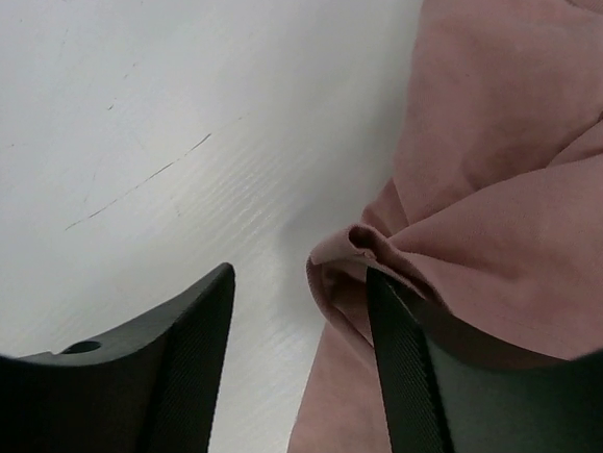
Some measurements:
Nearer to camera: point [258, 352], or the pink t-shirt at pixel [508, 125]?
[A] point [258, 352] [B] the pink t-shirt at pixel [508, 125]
B
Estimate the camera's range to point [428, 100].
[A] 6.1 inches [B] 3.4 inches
A
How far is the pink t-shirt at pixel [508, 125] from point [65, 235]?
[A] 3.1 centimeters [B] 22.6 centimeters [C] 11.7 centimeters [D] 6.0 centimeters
B
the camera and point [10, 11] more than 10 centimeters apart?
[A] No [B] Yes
B
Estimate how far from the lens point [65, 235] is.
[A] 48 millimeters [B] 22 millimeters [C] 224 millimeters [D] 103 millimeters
C
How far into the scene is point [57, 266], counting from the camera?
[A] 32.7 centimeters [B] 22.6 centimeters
B
